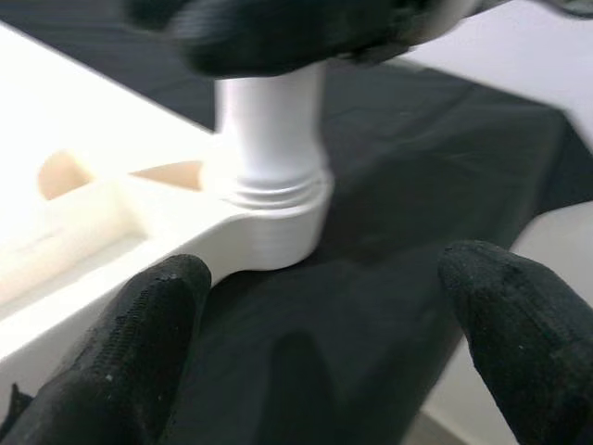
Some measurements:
Q: Please determine how far apart pixel 403,382 and pixel 536,274 are. (Unit: mm)
A: about 94 millimeters
Q: Which has more distance from the camera: pixel 403,382 or pixel 486,182?
A: pixel 486,182
Q: Pixel 398,412 and pixel 536,274: which one is nearer to the camera?
A: pixel 536,274
Q: Which is nearer to us in this shot, pixel 31,222 or pixel 511,103?
A: pixel 31,222
Q: How far apart are pixel 398,412 and pixel 233,287 in real space, point to point? (Unit: mm)
A: about 87 millimeters
